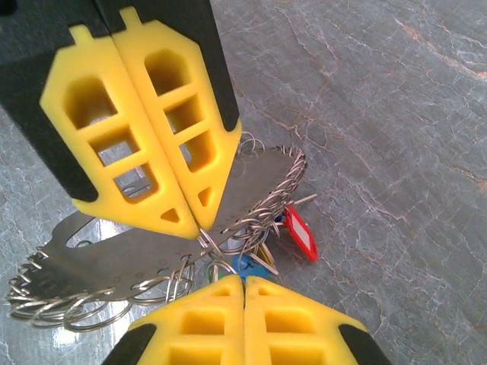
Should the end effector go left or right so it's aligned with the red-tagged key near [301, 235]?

right

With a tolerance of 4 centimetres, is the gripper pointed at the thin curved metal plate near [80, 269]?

no

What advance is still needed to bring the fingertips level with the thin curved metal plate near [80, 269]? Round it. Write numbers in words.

three centimetres

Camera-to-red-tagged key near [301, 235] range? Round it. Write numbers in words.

nineteen centimetres

